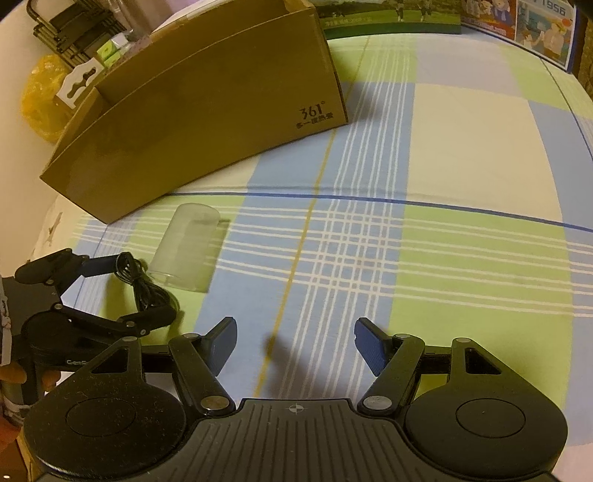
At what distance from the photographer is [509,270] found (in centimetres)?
15.0

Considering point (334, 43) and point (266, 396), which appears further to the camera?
point (334, 43)

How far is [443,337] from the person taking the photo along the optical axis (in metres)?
0.150

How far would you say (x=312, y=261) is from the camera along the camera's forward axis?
0.656 feet

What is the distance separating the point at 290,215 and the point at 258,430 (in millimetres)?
187

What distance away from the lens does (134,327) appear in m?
0.166

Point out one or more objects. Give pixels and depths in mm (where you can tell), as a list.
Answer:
- plaid tablecloth [463, 259]: 165 mm
- poster [533, 25]
- cardboard box [207, 122]: 215 mm

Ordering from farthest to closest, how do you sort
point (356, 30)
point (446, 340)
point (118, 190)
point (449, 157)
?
point (356, 30) → point (118, 190) → point (449, 157) → point (446, 340)

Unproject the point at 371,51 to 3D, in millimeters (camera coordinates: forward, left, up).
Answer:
(296, -104, 283)

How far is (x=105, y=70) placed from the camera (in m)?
0.879

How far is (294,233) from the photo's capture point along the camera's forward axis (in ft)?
0.703

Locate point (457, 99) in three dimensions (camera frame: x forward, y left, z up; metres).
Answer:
(0.221, -0.170, 0.166)

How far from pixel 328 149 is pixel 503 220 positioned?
163 millimetres

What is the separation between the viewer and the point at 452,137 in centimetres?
20.5

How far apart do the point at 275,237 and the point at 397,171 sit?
4.48 inches

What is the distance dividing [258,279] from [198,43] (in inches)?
13.69

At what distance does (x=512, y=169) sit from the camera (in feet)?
0.574

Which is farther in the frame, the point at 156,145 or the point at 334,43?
the point at 334,43
